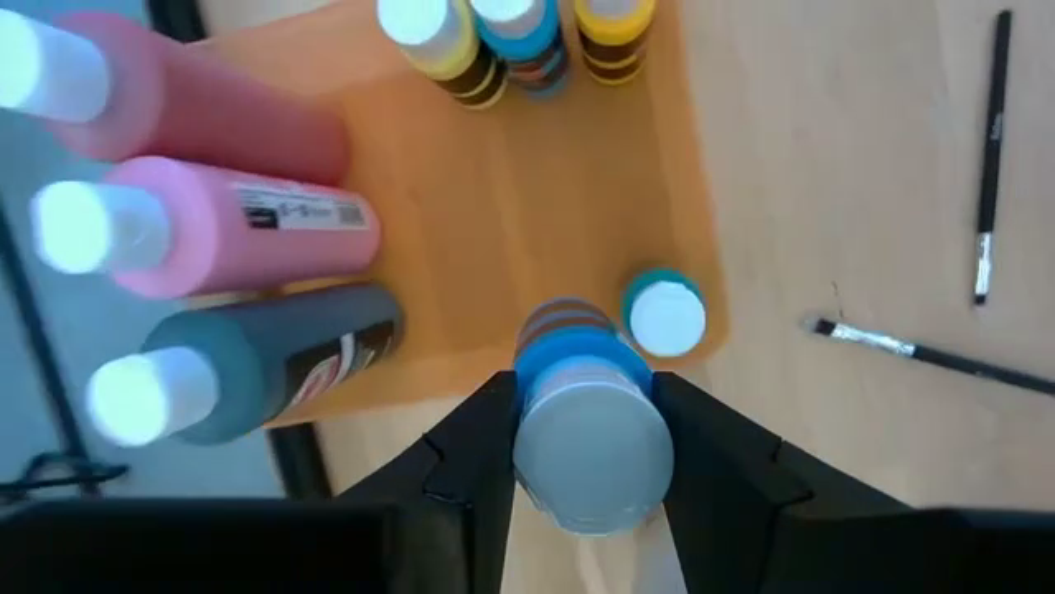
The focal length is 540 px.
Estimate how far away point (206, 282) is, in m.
0.183
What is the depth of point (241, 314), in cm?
19.3
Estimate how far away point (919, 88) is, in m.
0.261
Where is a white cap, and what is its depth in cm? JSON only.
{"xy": [152, 388], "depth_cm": 15.9}
